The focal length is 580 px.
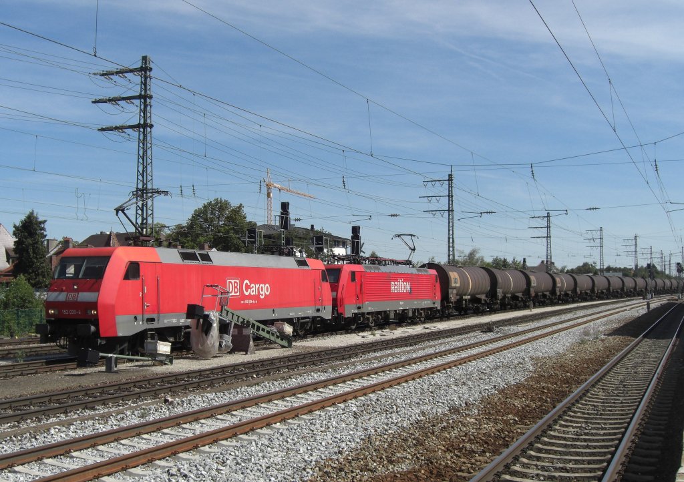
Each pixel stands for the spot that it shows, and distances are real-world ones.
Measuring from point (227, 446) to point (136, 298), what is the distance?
897cm

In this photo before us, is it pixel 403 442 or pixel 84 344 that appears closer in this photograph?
pixel 403 442

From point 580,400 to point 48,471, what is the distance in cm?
1027

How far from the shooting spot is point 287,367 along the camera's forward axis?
1612cm

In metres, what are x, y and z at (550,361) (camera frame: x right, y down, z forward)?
(6.63, 3.84, 18.62)

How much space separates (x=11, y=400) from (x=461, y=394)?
9144 mm

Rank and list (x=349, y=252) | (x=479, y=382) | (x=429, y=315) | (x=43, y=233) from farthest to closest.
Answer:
(x=349, y=252), (x=43, y=233), (x=429, y=315), (x=479, y=382)

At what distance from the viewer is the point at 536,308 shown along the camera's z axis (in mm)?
52656

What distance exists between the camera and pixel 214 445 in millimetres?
8680

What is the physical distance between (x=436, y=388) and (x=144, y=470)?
7.80 m

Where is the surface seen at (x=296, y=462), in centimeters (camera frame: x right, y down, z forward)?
(-63, 308, 812)

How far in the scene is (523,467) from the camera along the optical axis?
8.02 m

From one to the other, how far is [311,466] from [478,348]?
14.7 m

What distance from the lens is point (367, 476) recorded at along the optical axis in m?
7.62

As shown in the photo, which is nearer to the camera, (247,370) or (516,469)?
(516,469)

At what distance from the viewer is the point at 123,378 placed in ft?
47.2

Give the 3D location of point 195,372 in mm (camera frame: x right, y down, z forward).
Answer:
(-3669, 3285, 14625)

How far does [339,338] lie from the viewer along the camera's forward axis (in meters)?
25.8

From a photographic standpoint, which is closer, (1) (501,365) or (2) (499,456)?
(2) (499,456)

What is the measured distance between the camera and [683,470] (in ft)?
22.0

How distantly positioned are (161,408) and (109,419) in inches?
42.0

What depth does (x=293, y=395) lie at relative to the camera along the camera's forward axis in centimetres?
1243

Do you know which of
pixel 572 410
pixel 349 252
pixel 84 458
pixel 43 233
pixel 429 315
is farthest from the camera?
pixel 349 252
